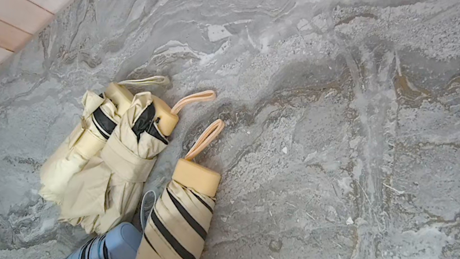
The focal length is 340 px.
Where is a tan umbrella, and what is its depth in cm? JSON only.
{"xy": [178, 226], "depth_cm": 34.3}
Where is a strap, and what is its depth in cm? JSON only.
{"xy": [211, 131], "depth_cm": 38.3}
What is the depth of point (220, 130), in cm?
37.7
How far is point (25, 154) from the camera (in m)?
0.576
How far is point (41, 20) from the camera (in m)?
0.624
